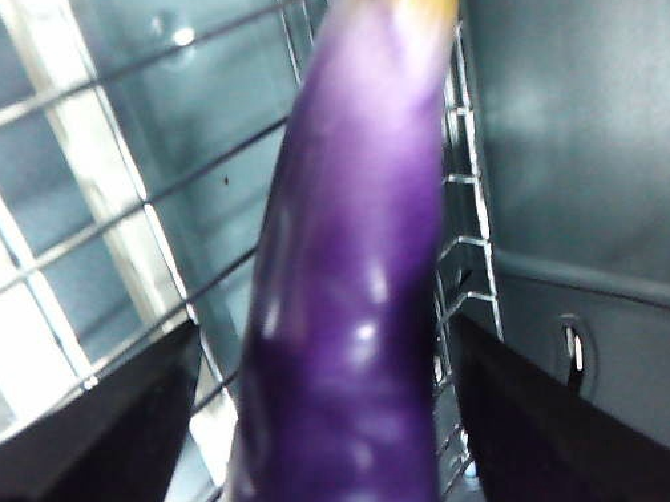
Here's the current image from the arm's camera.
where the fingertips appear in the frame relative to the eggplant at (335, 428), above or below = above
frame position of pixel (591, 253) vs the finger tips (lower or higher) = higher
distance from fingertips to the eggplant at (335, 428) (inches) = 1.3
